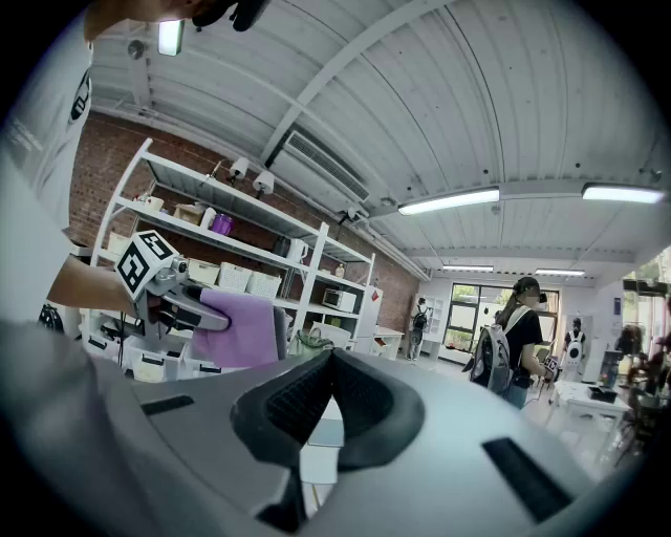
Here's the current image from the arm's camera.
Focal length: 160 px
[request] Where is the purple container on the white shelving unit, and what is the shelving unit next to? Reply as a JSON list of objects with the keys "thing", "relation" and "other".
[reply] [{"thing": "purple container", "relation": "on", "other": "white shelving unit"}, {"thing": "white shelving unit", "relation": "next to", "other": "brick wall"}]
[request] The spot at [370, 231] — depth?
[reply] 9 feet
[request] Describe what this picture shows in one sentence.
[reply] A fisheye view from a gripper shows a bright room with a brick wall, white shelving, a purple cloth held by another gripper, and people wearing backpacks in the background.
